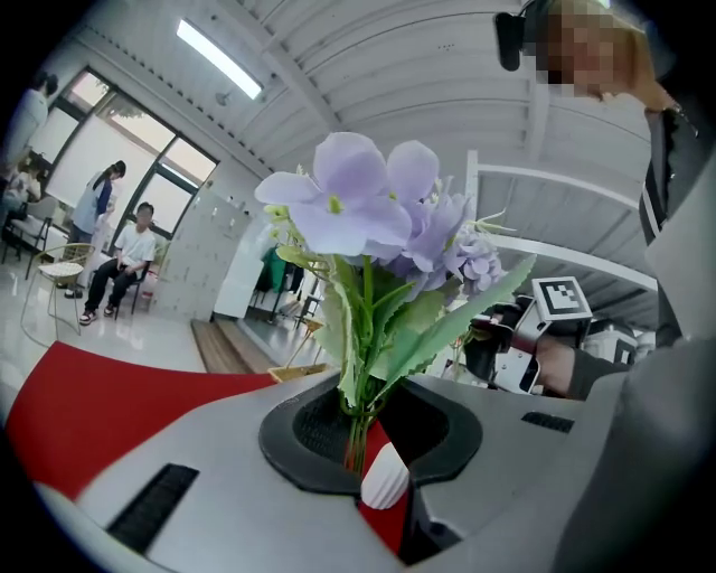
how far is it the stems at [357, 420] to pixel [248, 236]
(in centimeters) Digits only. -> 315.2
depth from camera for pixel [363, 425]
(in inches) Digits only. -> 3.4
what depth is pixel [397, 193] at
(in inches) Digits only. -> 2.9
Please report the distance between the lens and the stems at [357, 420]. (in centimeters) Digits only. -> 8.4
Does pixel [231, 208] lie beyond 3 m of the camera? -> nope
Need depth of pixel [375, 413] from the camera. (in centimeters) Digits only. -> 8.6
